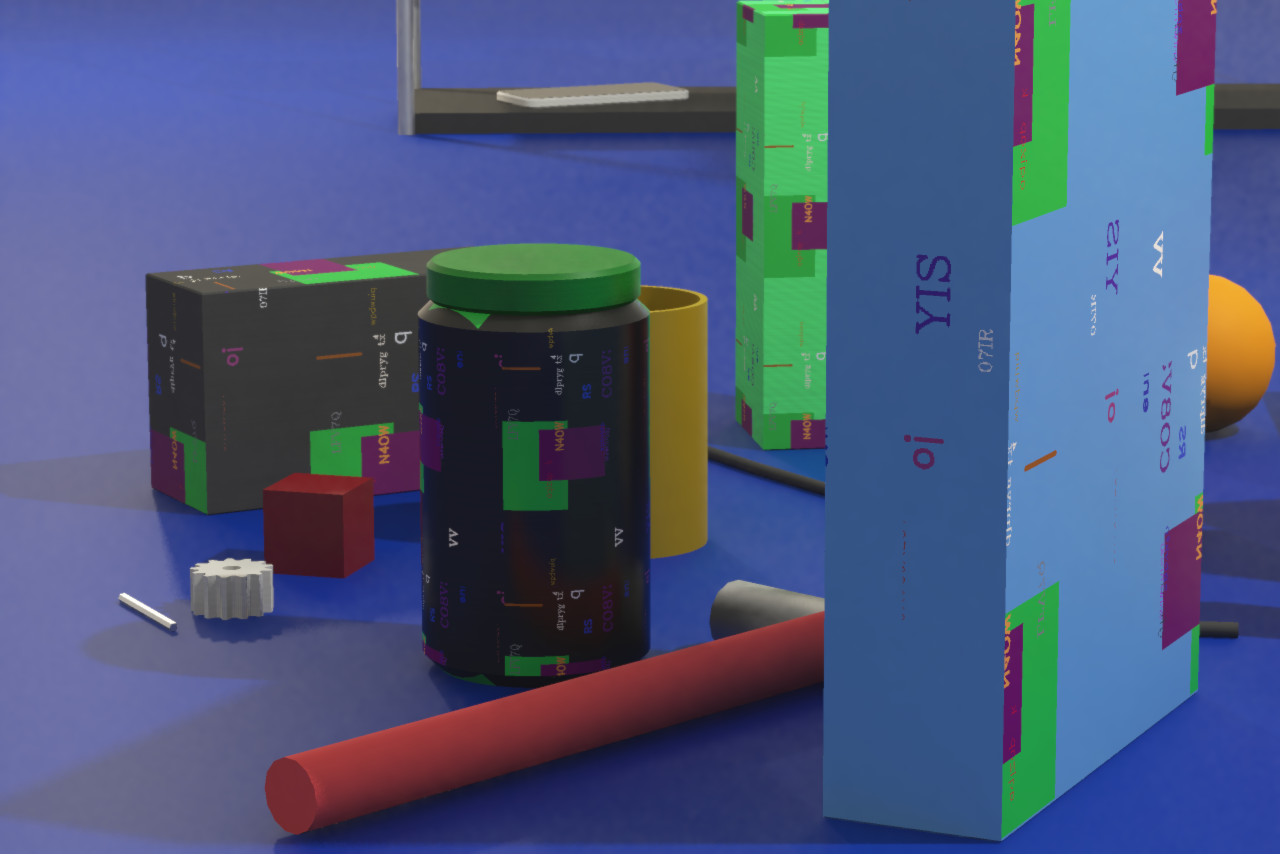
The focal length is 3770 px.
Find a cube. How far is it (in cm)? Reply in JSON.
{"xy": [319, 525], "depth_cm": 153.2}
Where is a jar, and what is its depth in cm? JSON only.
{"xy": [534, 463], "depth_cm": 134.5}
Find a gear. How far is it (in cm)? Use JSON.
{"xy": [231, 589], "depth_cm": 146.8}
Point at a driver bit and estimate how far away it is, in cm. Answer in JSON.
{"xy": [148, 612], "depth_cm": 146.7}
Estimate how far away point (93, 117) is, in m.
3.144
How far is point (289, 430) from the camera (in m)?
1.661
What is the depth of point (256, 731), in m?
1.312
